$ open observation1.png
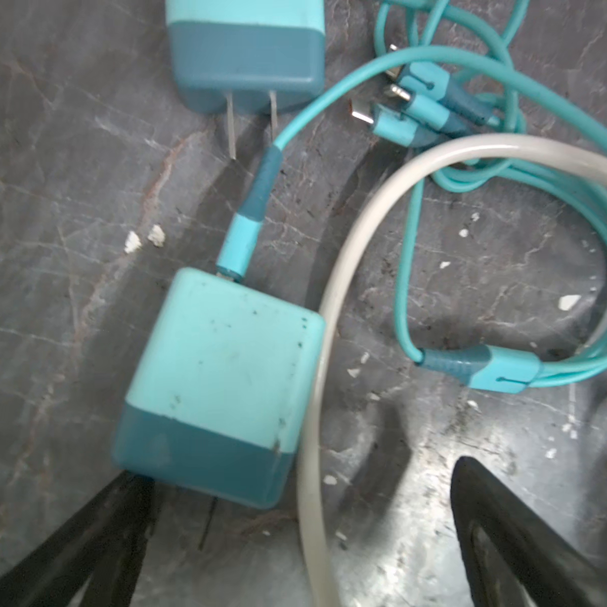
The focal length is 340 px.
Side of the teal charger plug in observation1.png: left.
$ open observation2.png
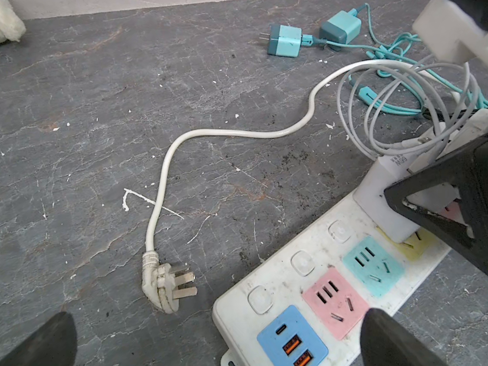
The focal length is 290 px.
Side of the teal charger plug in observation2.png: right.
